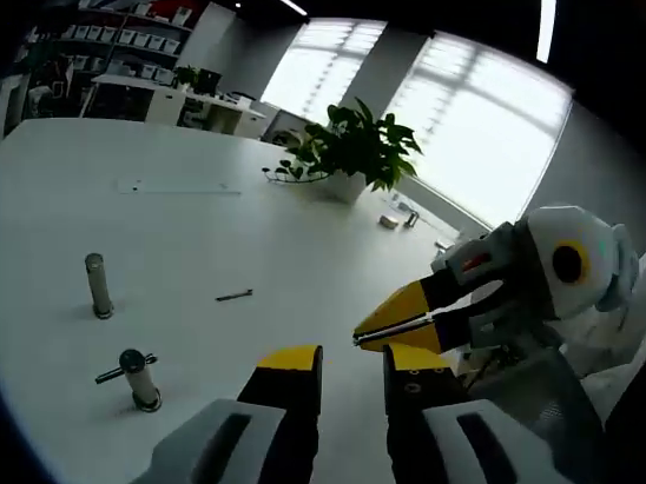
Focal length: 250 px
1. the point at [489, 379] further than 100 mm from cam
yep
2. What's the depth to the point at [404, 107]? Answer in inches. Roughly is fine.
About 91 in.
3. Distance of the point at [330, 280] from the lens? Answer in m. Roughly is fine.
Roughly 0.42 m from the viewpoint.
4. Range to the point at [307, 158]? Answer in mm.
The depth is 773 mm.
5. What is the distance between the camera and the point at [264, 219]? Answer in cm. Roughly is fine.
About 51 cm.
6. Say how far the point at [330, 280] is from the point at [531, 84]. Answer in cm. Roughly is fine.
Estimated: 285 cm.
